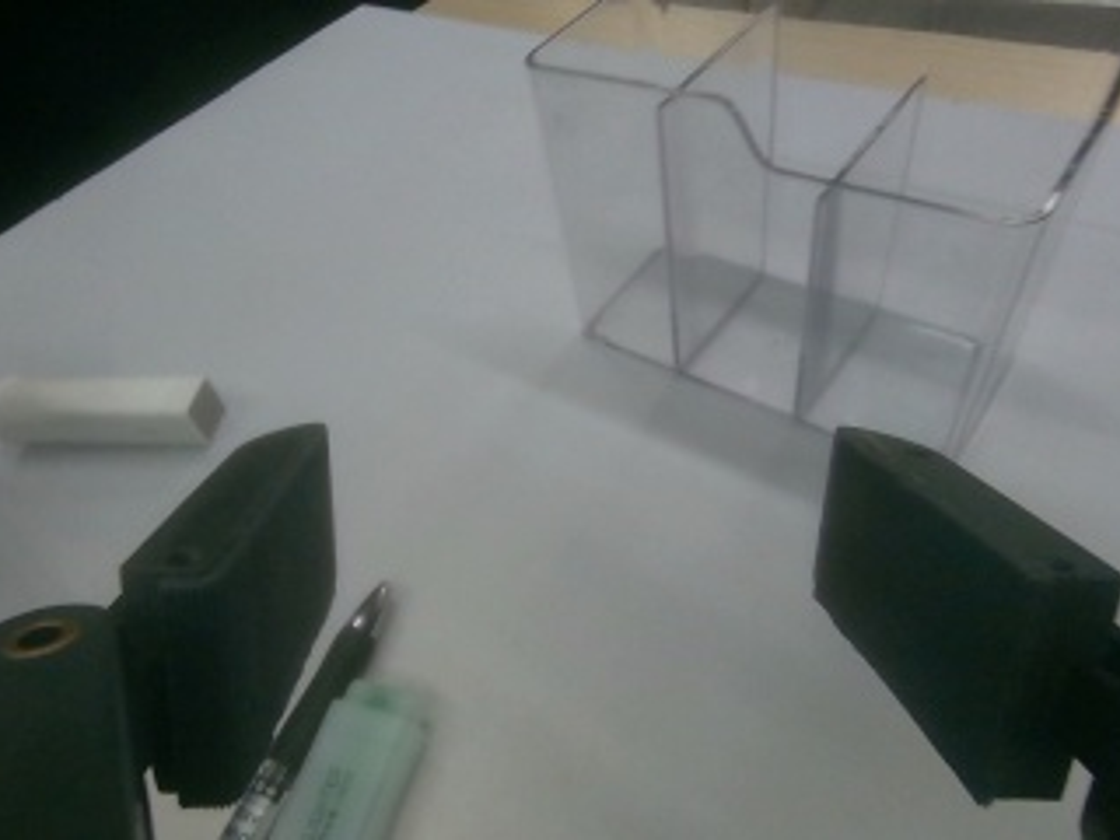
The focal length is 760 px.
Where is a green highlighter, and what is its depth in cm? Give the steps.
Pixel: (351, 785)
Edges: (313, 752), (403, 791)
Span in the image = sqrt((403 - 313)^2 + (791 - 752)^2) = 98 px
Physical span ≈ 2.4 cm
Depth = focal length * physical span / span in the image = 760 * 2.4 / 98 = 18.6 cm
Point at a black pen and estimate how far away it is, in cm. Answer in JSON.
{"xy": [351, 652], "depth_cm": 20.6}
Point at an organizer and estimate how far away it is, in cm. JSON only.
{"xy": [820, 152], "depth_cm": 22.0}
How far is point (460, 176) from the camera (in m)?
0.364
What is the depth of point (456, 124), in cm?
39.7
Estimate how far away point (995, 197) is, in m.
0.197
